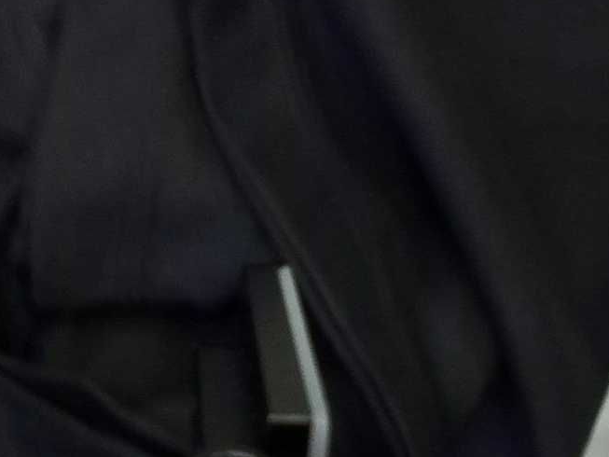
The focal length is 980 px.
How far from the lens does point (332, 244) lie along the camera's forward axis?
21.8 centimetres

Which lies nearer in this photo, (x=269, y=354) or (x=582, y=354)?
(x=269, y=354)

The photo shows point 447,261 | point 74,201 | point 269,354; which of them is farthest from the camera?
point 447,261

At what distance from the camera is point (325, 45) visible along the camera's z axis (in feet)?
0.728

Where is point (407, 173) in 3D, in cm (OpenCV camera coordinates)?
(2.2, -1.2, 22.8)

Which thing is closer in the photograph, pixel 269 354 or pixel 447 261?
pixel 269 354

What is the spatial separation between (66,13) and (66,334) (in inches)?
2.76

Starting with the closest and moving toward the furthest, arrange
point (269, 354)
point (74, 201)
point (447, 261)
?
point (269, 354), point (74, 201), point (447, 261)

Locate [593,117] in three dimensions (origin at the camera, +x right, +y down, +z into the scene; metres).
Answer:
(0.066, -0.026, 0.247)

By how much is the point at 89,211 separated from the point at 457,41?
9.1 cm

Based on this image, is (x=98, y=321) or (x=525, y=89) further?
(x=525, y=89)

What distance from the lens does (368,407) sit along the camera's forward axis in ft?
0.722

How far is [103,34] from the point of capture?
8.24 inches

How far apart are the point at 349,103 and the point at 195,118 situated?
0.035 metres

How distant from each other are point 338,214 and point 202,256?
0.031 meters

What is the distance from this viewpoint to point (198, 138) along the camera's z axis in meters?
0.211

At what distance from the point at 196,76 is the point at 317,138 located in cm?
3.0

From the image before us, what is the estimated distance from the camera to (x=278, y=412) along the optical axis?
112 millimetres

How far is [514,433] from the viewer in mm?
234

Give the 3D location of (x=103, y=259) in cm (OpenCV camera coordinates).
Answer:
(-4.3, 0.7, 20.8)

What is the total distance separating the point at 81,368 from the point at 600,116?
0.135 meters

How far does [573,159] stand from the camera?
0.245 metres

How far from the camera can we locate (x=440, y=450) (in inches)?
8.91
